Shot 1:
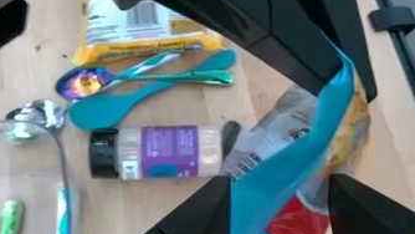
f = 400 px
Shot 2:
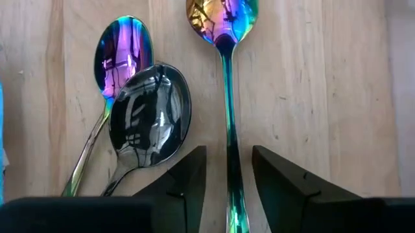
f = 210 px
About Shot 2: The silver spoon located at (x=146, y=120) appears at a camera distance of 85mm.
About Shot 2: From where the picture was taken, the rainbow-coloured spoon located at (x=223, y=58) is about 93mm away.
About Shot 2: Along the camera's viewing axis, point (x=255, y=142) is 102mm out.
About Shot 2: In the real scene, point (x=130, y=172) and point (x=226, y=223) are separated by 52mm, point to point.
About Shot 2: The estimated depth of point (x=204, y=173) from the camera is 90mm.
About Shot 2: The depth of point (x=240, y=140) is 102mm.
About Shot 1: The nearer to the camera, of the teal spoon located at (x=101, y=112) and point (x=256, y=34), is point (x=256, y=34).
